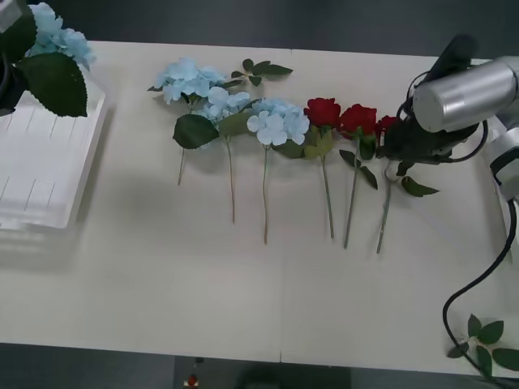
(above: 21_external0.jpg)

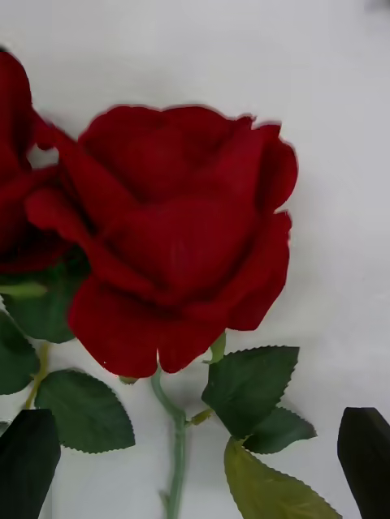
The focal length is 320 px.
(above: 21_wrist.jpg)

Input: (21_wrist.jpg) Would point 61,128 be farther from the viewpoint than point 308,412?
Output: no
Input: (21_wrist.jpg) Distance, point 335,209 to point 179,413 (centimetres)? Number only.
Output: 12.9
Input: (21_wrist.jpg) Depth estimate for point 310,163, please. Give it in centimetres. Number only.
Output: 14.1
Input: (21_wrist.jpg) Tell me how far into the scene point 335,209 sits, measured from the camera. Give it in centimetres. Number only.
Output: 14.6
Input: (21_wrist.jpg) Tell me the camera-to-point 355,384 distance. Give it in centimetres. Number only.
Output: 16.8
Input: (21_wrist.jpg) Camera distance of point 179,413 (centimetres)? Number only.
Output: 16.7
